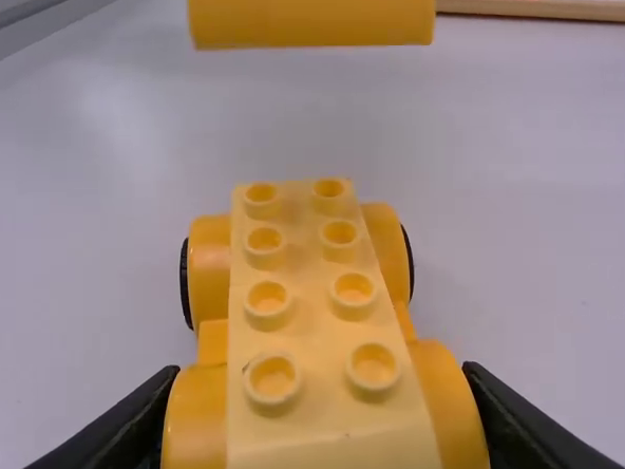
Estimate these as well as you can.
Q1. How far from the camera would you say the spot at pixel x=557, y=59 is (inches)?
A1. 11.3 inches

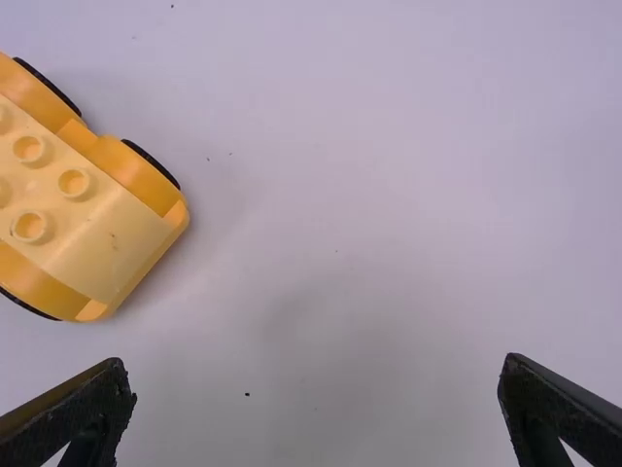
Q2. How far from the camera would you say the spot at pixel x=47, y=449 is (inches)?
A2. 2.7 inches

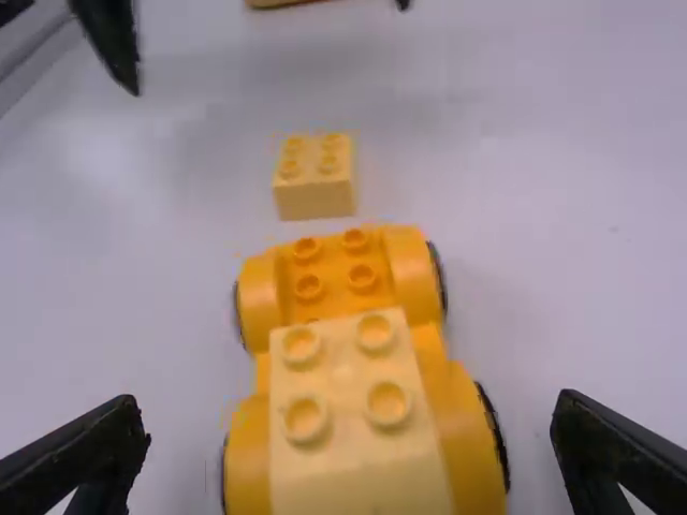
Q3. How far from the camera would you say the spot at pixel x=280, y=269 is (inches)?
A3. 5.0 inches

